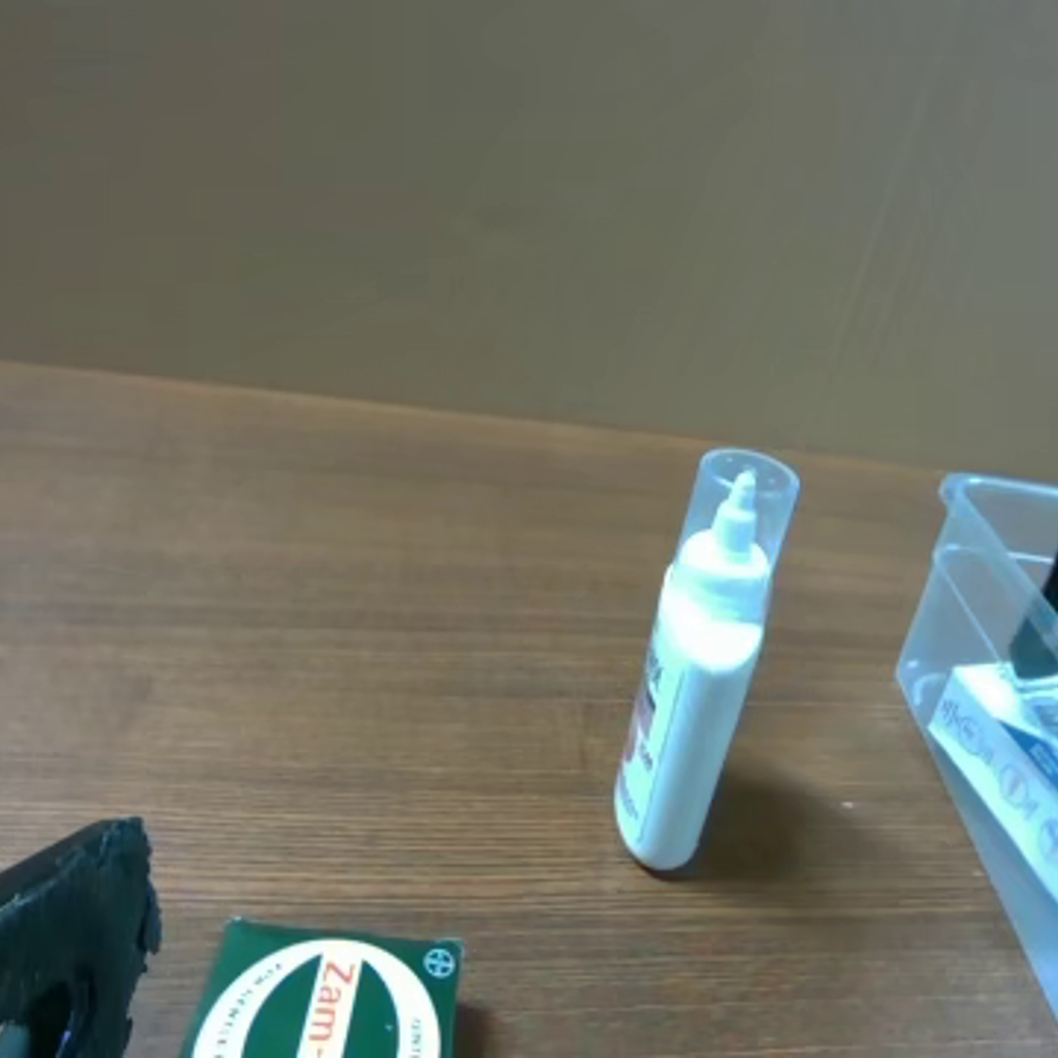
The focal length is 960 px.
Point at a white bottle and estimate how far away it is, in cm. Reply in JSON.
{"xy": [718, 583], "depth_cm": 27.5}
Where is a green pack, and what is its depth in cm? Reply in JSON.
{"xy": [318, 994], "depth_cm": 22.7}
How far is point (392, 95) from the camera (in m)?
0.50
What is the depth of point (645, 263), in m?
0.57
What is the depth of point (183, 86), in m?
0.48
